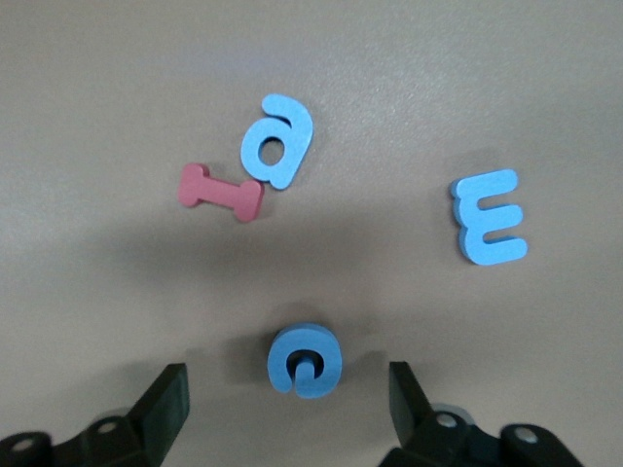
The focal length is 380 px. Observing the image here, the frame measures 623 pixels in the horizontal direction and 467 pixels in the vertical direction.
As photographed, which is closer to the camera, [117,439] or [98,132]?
[117,439]

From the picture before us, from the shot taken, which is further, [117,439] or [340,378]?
[340,378]

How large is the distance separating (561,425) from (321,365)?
4.39 inches

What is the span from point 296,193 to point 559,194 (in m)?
0.107

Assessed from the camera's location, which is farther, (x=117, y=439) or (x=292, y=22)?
(x=292, y=22)

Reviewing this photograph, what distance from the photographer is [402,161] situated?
151mm

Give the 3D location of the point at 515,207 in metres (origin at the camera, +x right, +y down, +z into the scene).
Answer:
(0.078, -0.011, 0.145)

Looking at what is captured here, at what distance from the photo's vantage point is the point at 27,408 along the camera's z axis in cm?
16.7

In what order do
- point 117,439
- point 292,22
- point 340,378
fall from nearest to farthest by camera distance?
point 117,439 → point 292,22 → point 340,378

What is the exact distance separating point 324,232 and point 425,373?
0.076 m

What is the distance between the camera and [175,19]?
0.472ft

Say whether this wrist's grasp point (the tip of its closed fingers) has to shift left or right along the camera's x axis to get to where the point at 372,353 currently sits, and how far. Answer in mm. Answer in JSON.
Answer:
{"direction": "right", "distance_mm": 36}

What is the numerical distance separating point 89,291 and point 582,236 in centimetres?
20.9

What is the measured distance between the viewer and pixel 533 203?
153 millimetres

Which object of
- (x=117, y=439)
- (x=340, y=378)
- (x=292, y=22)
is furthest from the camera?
(x=340, y=378)

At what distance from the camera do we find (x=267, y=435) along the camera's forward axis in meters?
0.169

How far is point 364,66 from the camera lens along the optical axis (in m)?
0.146

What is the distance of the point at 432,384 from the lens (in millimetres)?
164

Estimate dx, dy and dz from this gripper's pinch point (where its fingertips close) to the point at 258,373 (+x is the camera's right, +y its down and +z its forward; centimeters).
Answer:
(-1.3, 0.1, 0.0)

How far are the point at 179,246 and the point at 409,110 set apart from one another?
108 millimetres

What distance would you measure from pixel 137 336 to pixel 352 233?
103mm

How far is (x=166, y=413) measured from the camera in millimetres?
129

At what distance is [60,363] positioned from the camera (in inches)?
6.46

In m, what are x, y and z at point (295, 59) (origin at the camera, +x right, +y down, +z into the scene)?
(-0.007, -0.068, 0.146)

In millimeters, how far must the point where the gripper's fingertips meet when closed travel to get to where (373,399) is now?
39

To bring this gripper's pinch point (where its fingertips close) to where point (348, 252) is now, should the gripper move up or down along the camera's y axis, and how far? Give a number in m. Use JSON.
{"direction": "up", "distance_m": 0.053}

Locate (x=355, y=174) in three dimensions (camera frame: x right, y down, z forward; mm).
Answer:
(17, -24, 152)
